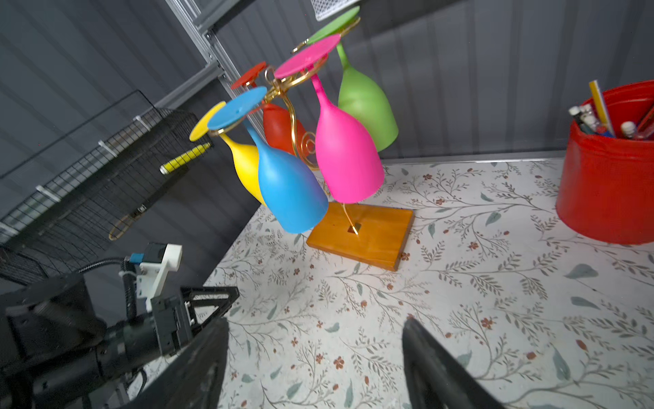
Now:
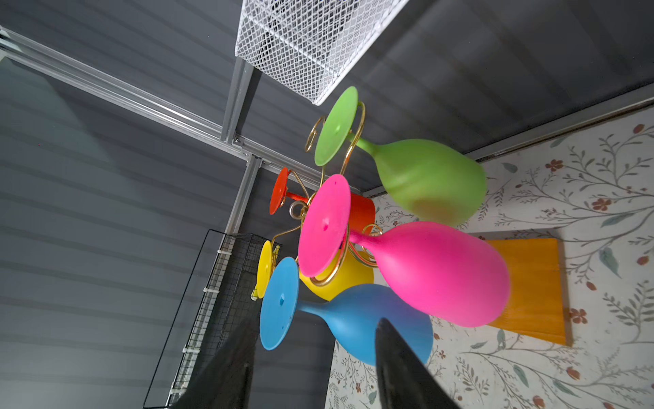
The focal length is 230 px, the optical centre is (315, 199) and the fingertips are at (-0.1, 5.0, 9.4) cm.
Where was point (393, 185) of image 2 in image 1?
[345, 98]
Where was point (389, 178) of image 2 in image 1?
[345, 92]
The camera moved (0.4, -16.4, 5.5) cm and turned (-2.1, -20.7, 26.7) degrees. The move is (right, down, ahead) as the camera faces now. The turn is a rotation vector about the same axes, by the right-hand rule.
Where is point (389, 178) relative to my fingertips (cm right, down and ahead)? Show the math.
Match in image 1: (345, 92)
Lens distortion: small
Corrected for the turn = (345, 92) rotated by (2.1, 20.7, -26.7) degrees = (374, 51)
Parallax in y = 51 − 178 = -127 px
Pixels from centre = 51 − 199 = -148 px
Depth = (focal length × move down − pixels from centre × move ahead) / parallax = (230 × (-16.4) − (-148) × 5.5) / (-127) = (-3772 − (-814)) / (-127) = -2958 / (-127) = 23.3 cm
Right of the camera = (x − centre x) × depth / focal length = (389 − 315) × 23.3 / 230 = 7.5 cm
Down from the camera = (y − centre y) × depth / focal length = (178 − 199) × 23.3 / 230 = -2.1 cm
From the fingertips = (right, down, depth) − fingertips = (7.5, -2.1, 23.3) − (-0.1, 5.0, 9.4) = (7.6, -7.1, 13.9) cm
Between the fingers? no
